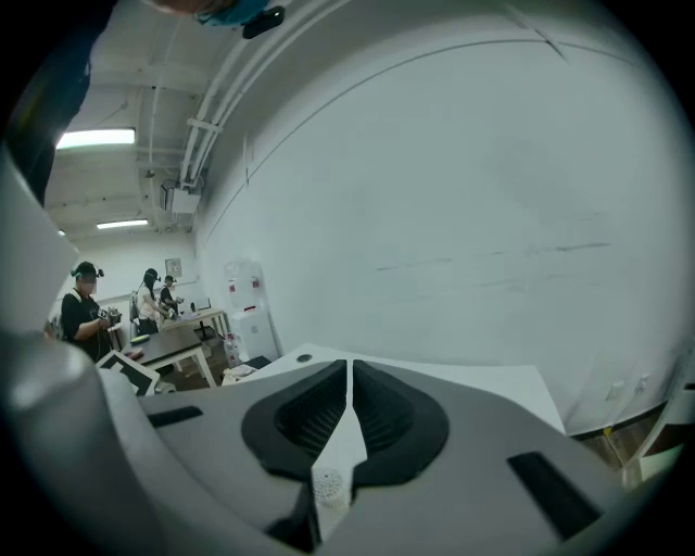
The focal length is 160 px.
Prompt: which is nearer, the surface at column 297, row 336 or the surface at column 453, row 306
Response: The surface at column 453, row 306 is closer.

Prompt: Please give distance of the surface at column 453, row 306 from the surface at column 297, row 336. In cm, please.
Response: I get 110.1 cm.

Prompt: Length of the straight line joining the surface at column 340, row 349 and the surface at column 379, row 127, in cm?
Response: Roughly 122.7 cm.

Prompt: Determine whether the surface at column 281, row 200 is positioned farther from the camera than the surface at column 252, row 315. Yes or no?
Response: no

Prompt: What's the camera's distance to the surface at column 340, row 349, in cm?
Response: It's roughly 96.8 cm from the lens.

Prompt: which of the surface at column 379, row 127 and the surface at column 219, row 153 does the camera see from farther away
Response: The surface at column 219, row 153, by depth.

